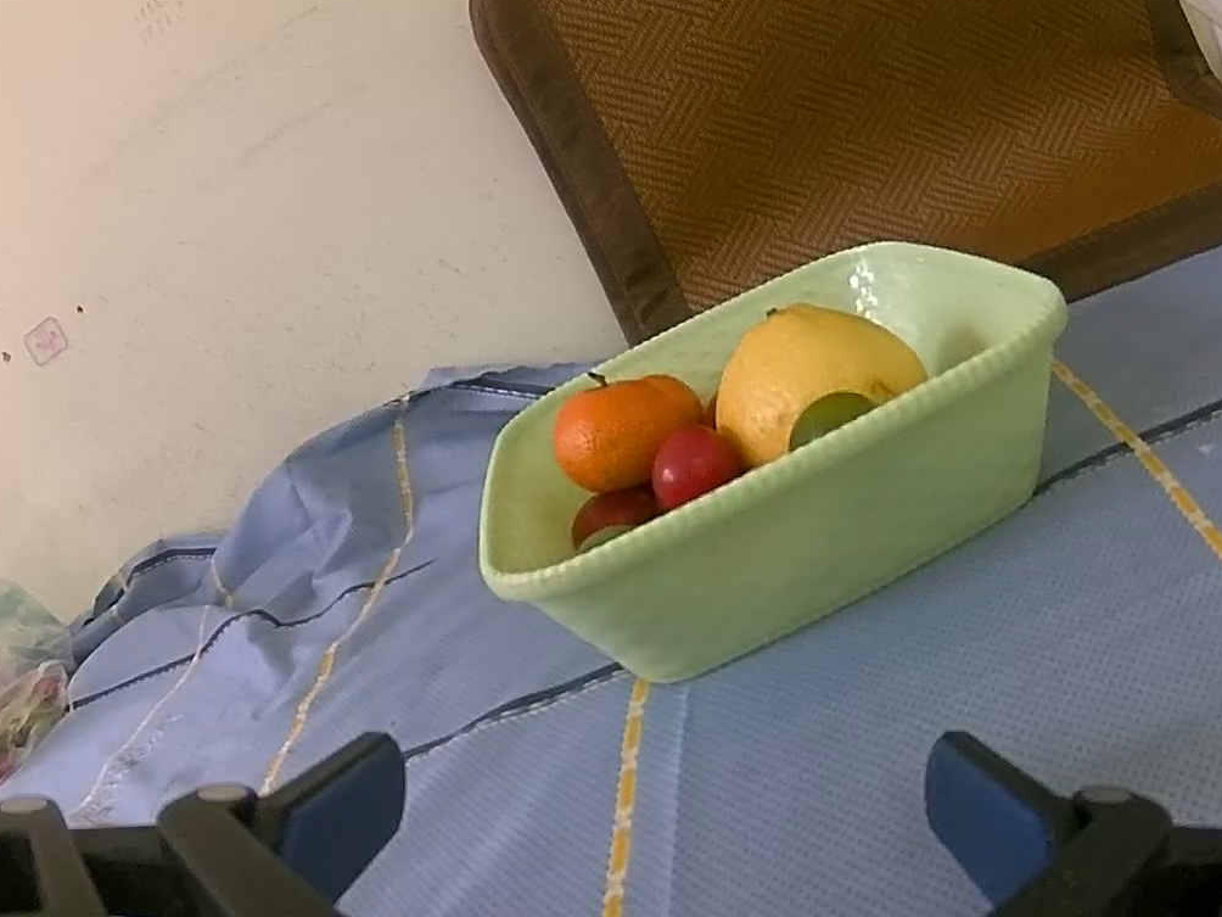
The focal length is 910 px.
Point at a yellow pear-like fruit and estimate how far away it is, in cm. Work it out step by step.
Pixel: (806, 381)
Endpoints: (716, 414), (884, 327)
Size in pixels = √((884 - 716)² + (414 - 327)²) = 189 px
Actual size ≈ 5.7 cm
Depth = focal length × actual size / size in pixels = 910 × 5.7 / 189 = 27.4 cm
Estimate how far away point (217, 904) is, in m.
0.07
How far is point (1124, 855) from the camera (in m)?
0.07
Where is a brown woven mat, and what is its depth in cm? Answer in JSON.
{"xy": [879, 28], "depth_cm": 41.5}
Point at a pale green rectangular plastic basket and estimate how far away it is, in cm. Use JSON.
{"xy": [782, 527], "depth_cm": 21.7}
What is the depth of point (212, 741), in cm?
36.3
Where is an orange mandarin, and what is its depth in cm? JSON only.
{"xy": [623, 430], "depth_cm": 28.3}
